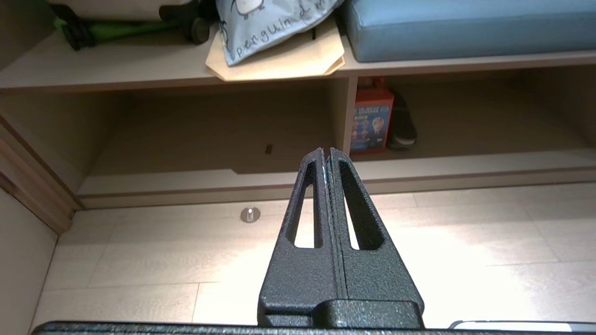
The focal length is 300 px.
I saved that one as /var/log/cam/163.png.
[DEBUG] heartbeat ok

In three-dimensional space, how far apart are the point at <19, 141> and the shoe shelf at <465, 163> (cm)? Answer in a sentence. The distance from the point at <19, 141> to the shoe shelf at <465, 163> is 119.7 centimetres.
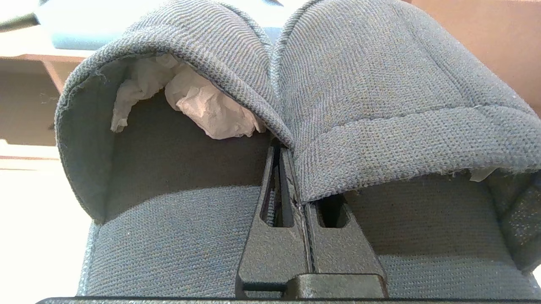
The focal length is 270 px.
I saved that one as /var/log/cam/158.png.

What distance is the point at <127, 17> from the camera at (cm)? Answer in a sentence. By my estimate, the point at <127, 17> is 59.7 centimetres from the camera.
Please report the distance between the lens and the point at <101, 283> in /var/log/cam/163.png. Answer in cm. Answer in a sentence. The distance between the lens and the point at <101, 283> in /var/log/cam/163.png is 78.2 centimetres.
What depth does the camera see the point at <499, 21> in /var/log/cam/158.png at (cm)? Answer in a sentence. Along the camera's viewing axis, the point at <499, 21> in /var/log/cam/158.png is 107.9 centimetres out.
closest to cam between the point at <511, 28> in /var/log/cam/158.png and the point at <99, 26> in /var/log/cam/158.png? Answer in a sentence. The nearer to the camera, of the point at <511, 28> in /var/log/cam/158.png and the point at <99, 26> in /var/log/cam/158.png, is the point at <99, 26> in /var/log/cam/158.png.
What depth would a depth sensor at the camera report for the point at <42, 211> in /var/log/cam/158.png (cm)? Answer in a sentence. The point at <42, 211> in /var/log/cam/158.png appears at a camera distance of 81.3 centimetres.
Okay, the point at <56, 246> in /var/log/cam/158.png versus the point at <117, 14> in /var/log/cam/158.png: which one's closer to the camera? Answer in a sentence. Of the point at <56, 246> in /var/log/cam/158.png and the point at <117, 14> in /var/log/cam/158.png, the camera is closer to the point at <117, 14> in /var/log/cam/158.png.
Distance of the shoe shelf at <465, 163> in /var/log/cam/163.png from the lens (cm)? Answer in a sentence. The shoe shelf at <465, 163> in /var/log/cam/163.png lies at roughly 90.8 centimetres from the camera.
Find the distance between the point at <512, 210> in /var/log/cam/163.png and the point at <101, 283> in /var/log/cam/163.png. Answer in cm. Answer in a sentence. The direct distance between the point at <512, 210> in /var/log/cam/163.png and the point at <101, 283> in /var/log/cam/163.png works out to 115.2 centimetres.
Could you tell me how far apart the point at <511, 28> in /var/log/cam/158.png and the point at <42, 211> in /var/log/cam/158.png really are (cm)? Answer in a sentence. The actual distance between the point at <511, 28> in /var/log/cam/158.png and the point at <42, 211> in /var/log/cam/158.png is close to 183.1 centimetres.
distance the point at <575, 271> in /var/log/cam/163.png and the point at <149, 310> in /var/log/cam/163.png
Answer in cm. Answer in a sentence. The point at <575, 271> in /var/log/cam/163.png and the point at <149, 310> in /var/log/cam/163.png are 105.3 centimetres apart.
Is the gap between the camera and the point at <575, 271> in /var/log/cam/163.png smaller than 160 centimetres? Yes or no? Yes
